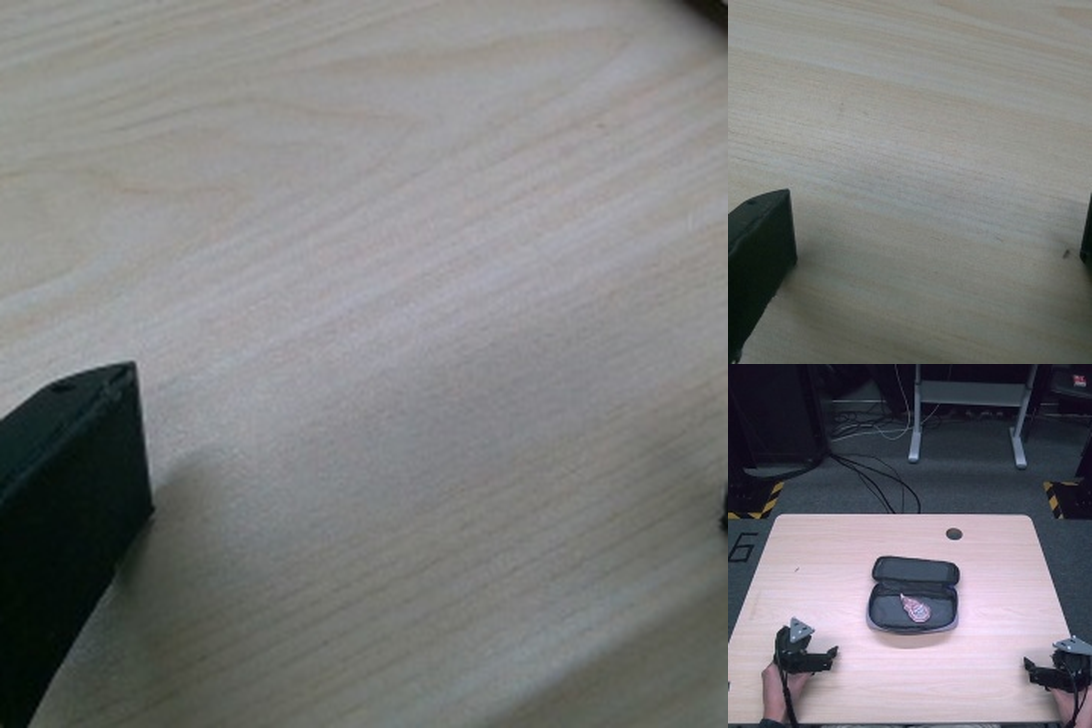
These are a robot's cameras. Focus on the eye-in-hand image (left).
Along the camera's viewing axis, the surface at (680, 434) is 10.5 cm out.
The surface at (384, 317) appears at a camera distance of 11.7 cm.
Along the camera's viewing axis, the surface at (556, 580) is 9.6 cm out.
